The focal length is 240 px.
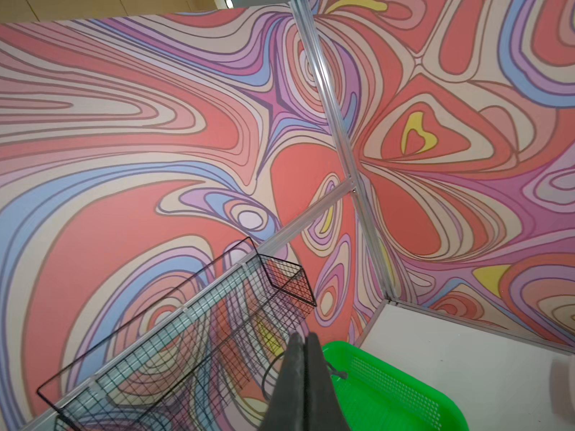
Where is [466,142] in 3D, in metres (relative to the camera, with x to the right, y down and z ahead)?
(0.405, -0.155, 0.517)

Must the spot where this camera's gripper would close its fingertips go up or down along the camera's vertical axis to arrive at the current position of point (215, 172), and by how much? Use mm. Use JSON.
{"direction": "up", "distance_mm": 139}

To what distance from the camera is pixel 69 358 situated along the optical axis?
405 mm

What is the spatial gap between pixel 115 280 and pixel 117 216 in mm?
104

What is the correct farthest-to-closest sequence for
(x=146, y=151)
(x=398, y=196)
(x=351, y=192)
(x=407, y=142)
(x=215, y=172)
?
(x=351, y=192) > (x=398, y=196) > (x=407, y=142) > (x=215, y=172) > (x=146, y=151)

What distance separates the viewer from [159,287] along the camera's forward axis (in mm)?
481

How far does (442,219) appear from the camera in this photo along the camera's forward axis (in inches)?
25.26

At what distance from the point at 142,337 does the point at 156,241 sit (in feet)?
0.513

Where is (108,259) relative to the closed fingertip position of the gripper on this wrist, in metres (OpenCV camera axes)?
(-0.311, 0.021, 0.340)

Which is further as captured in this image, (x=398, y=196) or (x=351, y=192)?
(x=351, y=192)

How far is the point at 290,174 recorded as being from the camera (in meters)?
0.661

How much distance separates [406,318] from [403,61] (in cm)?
70.5

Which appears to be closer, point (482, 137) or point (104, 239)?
point (104, 239)

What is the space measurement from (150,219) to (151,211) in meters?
0.015

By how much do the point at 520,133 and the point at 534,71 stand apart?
104 mm

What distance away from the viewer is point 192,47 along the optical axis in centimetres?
51.3

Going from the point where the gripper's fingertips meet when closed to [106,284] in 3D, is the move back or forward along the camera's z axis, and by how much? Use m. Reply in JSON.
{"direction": "forward", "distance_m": 0.338}

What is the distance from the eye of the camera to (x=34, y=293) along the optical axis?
38.2cm

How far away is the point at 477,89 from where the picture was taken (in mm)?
461

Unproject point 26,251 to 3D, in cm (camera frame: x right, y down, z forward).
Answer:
(-38.1, 4.9, 37.7)

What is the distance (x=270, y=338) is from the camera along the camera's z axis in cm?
62.2

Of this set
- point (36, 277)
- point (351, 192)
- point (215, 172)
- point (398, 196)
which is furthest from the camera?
point (351, 192)

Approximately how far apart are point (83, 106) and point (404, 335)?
0.926m

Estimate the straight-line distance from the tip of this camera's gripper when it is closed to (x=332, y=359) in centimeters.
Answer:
69.8

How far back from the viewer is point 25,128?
379 mm

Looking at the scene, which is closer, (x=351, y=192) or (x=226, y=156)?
(x=226, y=156)

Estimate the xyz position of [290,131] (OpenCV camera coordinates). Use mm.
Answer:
(10, -215, 659)
